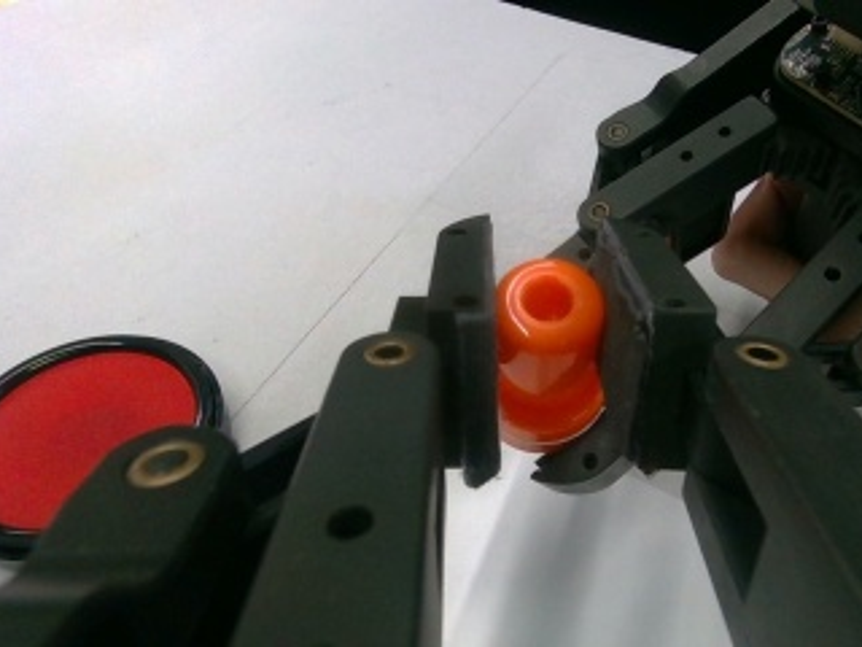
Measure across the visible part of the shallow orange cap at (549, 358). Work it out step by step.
Actual span: about 3.4 cm
Edges: (549, 260), (549, 448)
Span in pixels = 448 - 260 = 188 px
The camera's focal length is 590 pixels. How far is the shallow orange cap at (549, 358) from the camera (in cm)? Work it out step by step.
Distance from the camera = focal length * actual span / span in pixels = 590 * 3.4 / 188 = 10.7 cm
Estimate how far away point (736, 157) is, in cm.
13.3
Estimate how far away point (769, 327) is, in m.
0.112
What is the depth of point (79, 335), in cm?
19.4
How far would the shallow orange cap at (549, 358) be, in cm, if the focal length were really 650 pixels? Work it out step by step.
Distance from the camera = focal length * actual span / span in pixels = 650 * 3.4 / 188 = 11.8 cm
